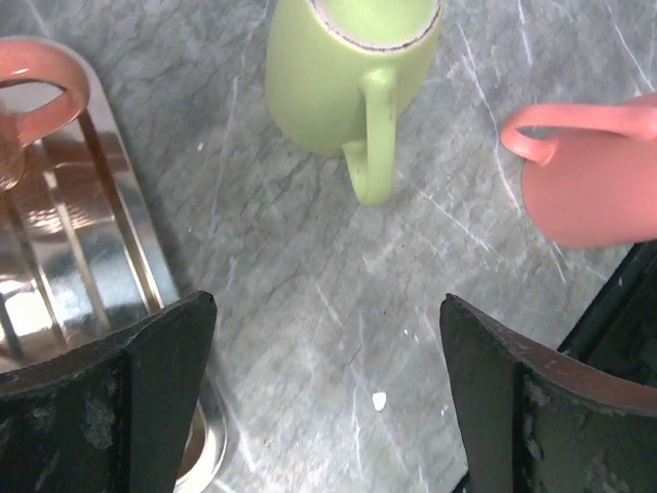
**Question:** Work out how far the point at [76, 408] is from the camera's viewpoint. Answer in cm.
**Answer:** I'd estimate 7.4 cm.

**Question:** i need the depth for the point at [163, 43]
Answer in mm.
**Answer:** The depth is 258 mm.

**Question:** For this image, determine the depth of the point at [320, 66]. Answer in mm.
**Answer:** The camera is 184 mm from the point at [320, 66].

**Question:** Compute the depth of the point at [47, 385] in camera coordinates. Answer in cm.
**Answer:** Close to 7.3 cm.

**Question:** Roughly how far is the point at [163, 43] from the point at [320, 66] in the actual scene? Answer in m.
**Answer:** It's about 0.125 m.

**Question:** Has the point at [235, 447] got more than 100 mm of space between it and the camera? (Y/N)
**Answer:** Y

